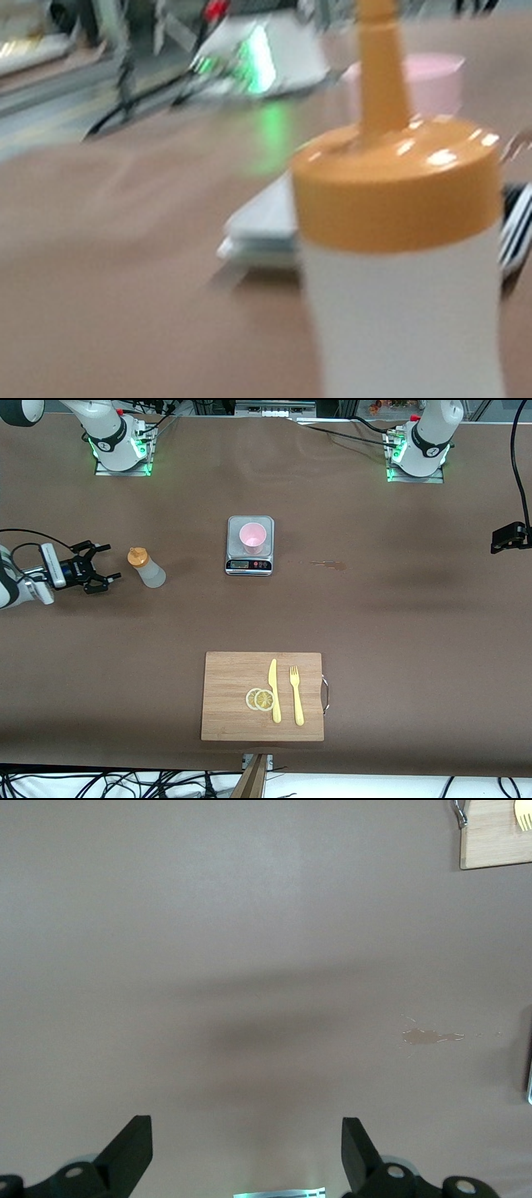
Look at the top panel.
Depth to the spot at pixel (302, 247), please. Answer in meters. 0.190 m.
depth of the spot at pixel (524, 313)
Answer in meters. 0.411 m.
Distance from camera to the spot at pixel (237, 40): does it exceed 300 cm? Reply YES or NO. NO.
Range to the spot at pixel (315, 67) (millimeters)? 1151 mm.
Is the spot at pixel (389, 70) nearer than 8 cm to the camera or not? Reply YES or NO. NO.
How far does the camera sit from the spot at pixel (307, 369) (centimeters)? 39.1 cm.
